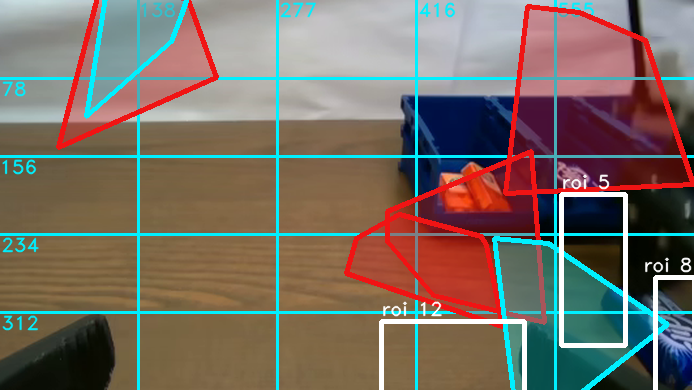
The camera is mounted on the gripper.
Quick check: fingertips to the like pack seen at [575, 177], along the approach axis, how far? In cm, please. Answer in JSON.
{"value_cm": 32}
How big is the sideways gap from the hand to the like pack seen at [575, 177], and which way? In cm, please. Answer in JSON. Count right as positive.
{"right_cm": 24}
